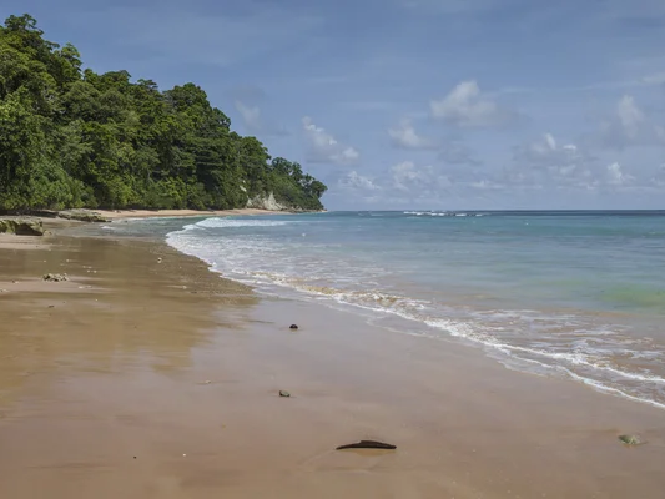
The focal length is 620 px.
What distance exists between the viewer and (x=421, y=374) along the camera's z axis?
5586 millimetres

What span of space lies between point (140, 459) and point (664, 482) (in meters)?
2.84

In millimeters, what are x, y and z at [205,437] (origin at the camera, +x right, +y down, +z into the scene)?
(-766, 1132, 3731)

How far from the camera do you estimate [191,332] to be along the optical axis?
7147mm

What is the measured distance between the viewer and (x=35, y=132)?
103ft

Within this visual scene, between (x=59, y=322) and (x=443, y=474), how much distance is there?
5.43m

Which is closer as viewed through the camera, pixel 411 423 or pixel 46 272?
pixel 411 423

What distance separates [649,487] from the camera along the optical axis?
10.6 feet

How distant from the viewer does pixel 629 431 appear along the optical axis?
416 cm

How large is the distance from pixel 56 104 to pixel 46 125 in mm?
8201

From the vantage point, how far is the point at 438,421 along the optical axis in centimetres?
427

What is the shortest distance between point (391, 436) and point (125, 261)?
13502 millimetres

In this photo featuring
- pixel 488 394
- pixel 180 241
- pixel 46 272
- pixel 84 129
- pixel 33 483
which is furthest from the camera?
pixel 84 129

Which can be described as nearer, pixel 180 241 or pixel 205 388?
pixel 205 388

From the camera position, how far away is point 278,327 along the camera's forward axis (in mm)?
7855

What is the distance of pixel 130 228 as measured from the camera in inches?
1491

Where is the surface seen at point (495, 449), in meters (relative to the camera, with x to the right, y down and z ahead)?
(0.99, 1.21, 3.73)

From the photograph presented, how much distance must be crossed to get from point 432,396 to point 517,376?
1166mm

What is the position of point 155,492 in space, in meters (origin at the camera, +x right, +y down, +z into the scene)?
(-0.85, 1.16, 2.97)

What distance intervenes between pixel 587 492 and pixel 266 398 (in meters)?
2.35

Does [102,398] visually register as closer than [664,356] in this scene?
Yes

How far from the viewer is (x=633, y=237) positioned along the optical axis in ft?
126

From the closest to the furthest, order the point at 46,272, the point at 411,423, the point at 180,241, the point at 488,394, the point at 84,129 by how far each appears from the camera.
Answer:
the point at 411,423 < the point at 488,394 < the point at 46,272 < the point at 180,241 < the point at 84,129
